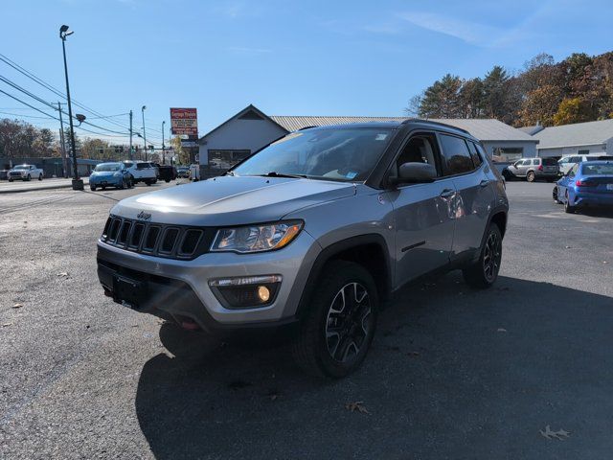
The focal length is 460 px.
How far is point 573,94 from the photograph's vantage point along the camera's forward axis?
222 ft

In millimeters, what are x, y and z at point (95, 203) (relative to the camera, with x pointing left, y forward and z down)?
(7861, 17250, -980)

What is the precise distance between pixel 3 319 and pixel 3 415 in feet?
6.44

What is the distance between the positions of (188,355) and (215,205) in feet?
4.69

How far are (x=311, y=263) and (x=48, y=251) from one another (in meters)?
6.62

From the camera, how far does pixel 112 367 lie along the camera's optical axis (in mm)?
3512

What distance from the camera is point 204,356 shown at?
367cm

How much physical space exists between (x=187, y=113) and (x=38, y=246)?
205 ft

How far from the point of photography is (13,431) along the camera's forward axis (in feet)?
8.82

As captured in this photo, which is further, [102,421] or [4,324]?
[4,324]

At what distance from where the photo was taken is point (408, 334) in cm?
414

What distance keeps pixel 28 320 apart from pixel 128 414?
225 cm

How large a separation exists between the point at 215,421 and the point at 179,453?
336 millimetres

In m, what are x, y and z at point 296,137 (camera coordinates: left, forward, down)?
(0.10, 4.72, -0.94)

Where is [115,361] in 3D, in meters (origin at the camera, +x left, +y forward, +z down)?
(1.49, 3.61, 1.03)

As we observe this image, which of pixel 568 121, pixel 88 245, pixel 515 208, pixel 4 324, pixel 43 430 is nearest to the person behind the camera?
pixel 43 430

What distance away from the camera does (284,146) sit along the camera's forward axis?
461 cm

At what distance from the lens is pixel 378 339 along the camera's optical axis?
4.03 m

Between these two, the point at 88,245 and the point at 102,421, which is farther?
the point at 88,245

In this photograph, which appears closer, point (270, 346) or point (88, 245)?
point (270, 346)

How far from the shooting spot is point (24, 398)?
3051 mm

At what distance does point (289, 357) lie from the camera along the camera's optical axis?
3650 mm

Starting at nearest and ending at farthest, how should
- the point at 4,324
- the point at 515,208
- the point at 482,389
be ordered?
the point at 482,389 → the point at 4,324 → the point at 515,208
